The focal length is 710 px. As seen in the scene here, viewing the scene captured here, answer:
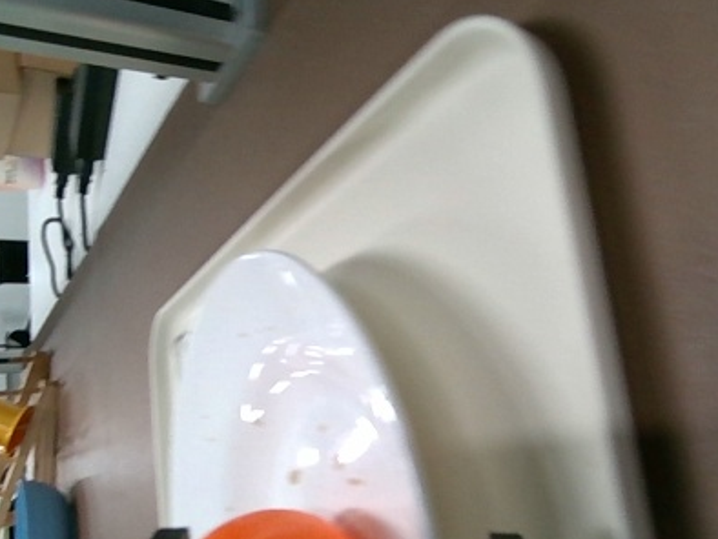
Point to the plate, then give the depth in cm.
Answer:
(287, 397), 29.0 cm

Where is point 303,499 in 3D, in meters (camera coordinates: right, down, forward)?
(-0.022, 0.092, 0.279)

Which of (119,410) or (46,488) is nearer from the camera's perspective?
(119,410)

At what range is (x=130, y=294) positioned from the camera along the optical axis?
1.937ft

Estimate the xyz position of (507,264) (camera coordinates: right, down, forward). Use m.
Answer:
(0.040, -0.001, 0.189)

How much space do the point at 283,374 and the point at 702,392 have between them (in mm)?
181

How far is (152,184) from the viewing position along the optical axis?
0.54m

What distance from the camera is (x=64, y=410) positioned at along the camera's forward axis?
36.11 inches

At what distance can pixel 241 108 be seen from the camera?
373 mm

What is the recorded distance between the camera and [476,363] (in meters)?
0.20

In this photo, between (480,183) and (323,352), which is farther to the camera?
(323,352)

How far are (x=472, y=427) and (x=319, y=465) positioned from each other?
89 mm

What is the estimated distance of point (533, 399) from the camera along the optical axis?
17.8cm

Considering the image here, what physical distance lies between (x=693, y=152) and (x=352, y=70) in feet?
0.51

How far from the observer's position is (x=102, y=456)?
683mm

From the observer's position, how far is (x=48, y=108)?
2.918 feet

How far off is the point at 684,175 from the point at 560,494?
81 millimetres

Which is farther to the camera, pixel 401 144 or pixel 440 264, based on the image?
pixel 401 144
